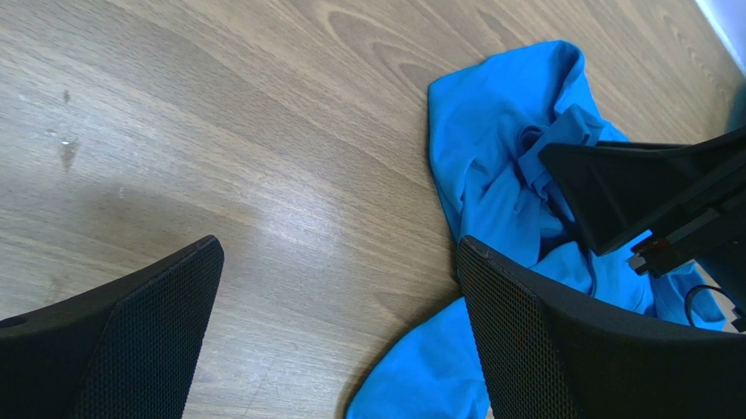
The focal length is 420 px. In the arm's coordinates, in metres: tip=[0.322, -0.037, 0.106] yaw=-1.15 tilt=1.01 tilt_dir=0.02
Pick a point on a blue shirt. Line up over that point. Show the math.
Blue shirt: at (491, 150)
Spot straight below the gripper: (256, 231)
Error right in the image ≈ 0.162 m
Error up in the image ≈ 0.052 m
Image right, in the arm's axes = (cos(yaw), sin(yaw)) = (cos(-1.15), sin(-1.15)) = (0.408, -0.913)
Image up, in the arm's axes = (-sin(yaw), cos(yaw)) = (0.913, 0.408)
Move = error right × image right + error up × image up = 0.162 × (0.408, -0.913) + 0.052 × (0.913, 0.408) = (0.114, -0.127) m
Target = tip + move = (0.322, -0.037) + (0.114, -0.127) = (0.436, -0.164) m
Length of the move = √(0.114² + (-0.127)²) = 0.171 m
Lined up before the move (within 0.02 m)? 0.171 ≥ 0.02, so no
